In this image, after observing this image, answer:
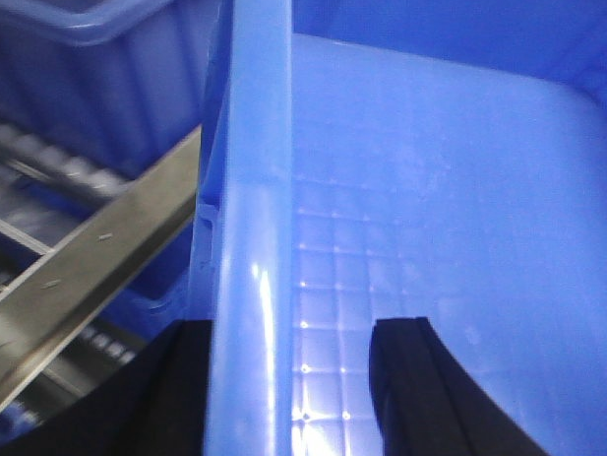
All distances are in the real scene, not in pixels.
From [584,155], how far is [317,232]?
0.697 feet

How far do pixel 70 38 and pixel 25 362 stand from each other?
0.24 m

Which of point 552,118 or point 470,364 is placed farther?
point 552,118

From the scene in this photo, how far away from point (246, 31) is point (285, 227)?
0.196 ft

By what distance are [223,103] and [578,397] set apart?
26.4 centimetres

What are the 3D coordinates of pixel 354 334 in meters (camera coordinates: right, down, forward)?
(0.027, 0.057, 0.266)

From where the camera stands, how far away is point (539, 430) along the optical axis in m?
0.27

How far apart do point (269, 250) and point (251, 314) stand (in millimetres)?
14

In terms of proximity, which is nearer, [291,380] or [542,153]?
[291,380]

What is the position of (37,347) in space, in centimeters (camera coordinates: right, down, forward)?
(-20.4, 9.1, 37.9)

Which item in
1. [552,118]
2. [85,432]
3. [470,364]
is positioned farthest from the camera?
[552,118]

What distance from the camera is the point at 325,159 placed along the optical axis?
30.7 cm

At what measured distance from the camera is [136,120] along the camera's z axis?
421mm

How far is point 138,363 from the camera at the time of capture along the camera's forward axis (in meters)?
0.09

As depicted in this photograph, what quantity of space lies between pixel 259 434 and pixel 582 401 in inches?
10.59

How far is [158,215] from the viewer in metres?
0.44

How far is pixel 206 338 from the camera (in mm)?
96

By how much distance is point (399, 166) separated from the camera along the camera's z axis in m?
0.32

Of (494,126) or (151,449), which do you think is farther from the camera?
(494,126)

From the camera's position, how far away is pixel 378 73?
0.34 metres

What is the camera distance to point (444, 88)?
353 millimetres

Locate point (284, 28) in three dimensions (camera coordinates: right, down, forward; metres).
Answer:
(-0.005, -0.055, 0.132)

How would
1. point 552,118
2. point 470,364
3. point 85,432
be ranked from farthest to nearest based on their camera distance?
point 552,118 → point 470,364 → point 85,432
